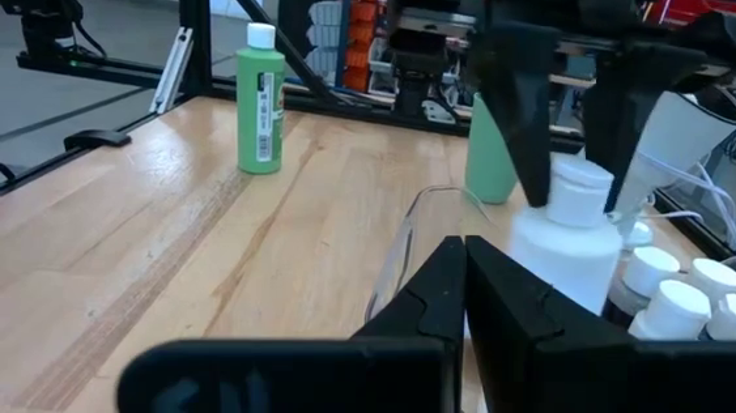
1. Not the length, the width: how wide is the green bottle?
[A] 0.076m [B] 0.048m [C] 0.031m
[B] 0.048m
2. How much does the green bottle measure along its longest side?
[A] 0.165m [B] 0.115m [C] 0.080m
[A] 0.165m
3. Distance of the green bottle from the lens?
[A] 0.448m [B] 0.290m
[A] 0.448m
